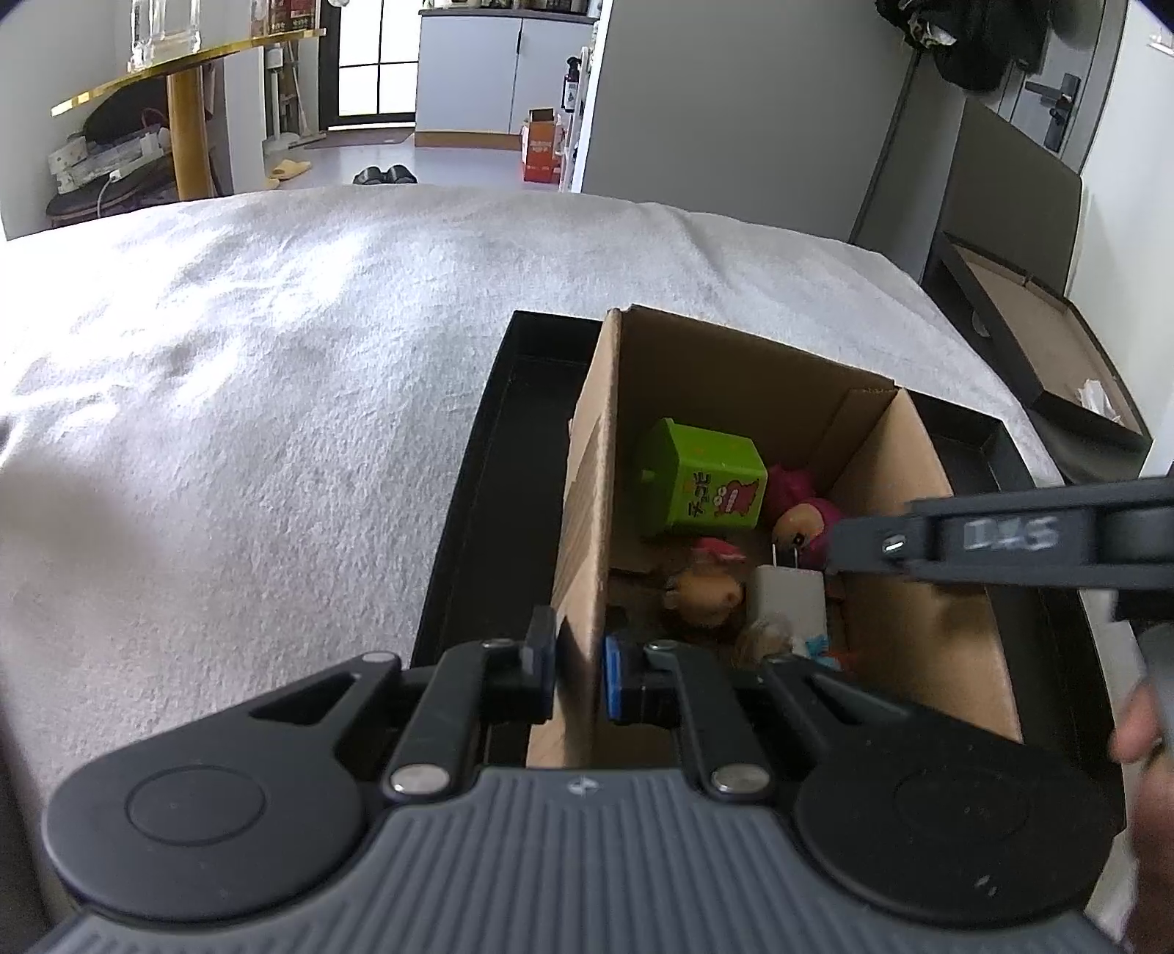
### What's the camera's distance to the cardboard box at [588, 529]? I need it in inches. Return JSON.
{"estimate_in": 6.1}

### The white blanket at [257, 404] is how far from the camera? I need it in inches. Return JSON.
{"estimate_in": 12.0}

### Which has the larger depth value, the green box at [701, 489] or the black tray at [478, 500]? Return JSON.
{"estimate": "black tray"}

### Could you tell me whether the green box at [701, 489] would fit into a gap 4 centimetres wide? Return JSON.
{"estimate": false}

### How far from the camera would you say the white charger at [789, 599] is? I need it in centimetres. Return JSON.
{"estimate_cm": 23.1}

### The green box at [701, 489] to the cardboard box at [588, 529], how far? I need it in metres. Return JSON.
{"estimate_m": 0.097}

